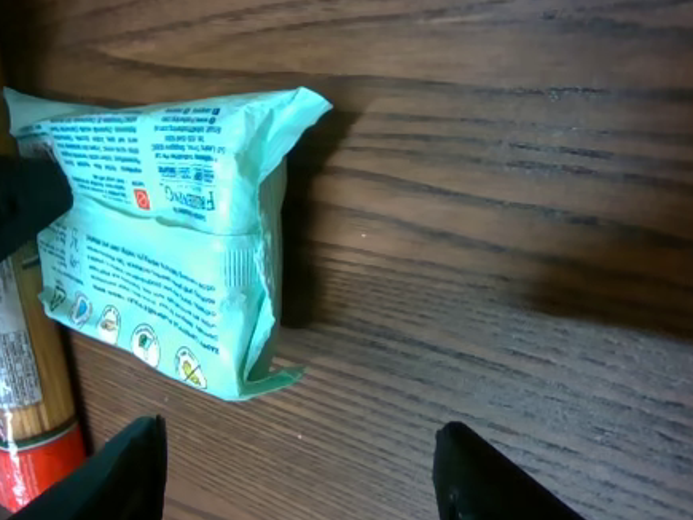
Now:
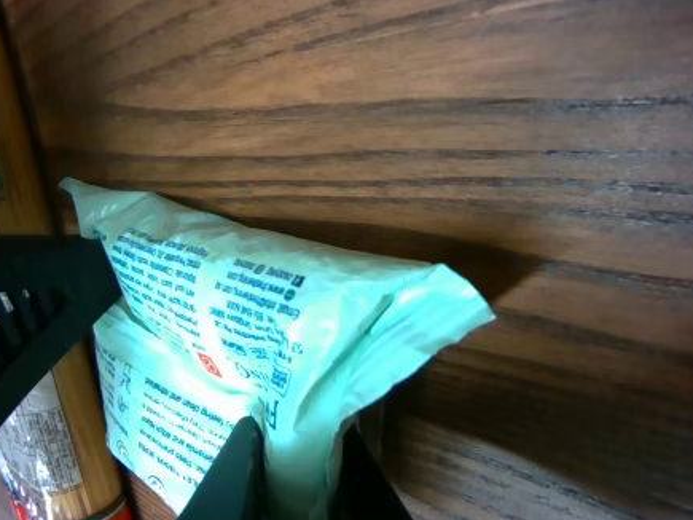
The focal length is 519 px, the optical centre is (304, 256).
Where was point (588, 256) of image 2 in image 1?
[480, 191]
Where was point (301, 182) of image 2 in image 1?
hidden
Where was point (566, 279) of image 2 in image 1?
[465, 208]
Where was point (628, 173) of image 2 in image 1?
[506, 138]
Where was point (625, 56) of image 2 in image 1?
[508, 64]
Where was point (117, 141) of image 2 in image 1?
[106, 88]
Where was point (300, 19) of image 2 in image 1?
[290, 9]
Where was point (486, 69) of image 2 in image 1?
[424, 62]
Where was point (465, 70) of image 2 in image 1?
[410, 62]
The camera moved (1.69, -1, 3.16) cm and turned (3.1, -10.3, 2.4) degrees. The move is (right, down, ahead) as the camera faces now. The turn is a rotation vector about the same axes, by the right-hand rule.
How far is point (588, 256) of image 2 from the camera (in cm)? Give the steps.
Same point in image 1: (480, 191)
Lens distortion: small
Without the rotation = (480, 191) rotated by (-3.1, 10.3, -2.4) degrees = (588, 205)
Parallax in y = 205 − 256 = -51 px
Pixels from centre = 205 − 256 = -51 px
Depth = (focal length × move down − pixels from centre × move ahead) ÷ parallax = (519 × (-1) − (-51) × 3.16) ÷ (-51) = (-519 − (-161.16)) ÷ (-51) = -357.84 ÷ (-51) = 7.0 cm
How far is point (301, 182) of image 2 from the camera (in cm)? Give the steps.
Same point in image 1: hidden, so can't triangulate
Estimated depth ≈ 10.1 cm
